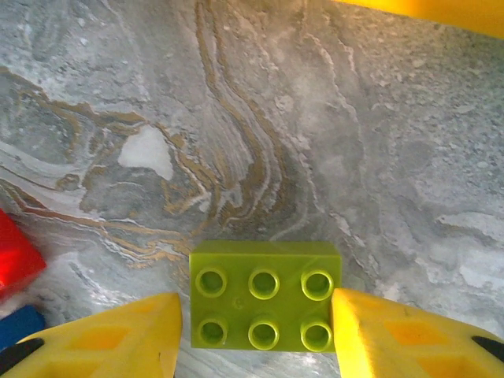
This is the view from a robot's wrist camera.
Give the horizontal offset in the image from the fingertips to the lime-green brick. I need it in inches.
right 0.1 inches
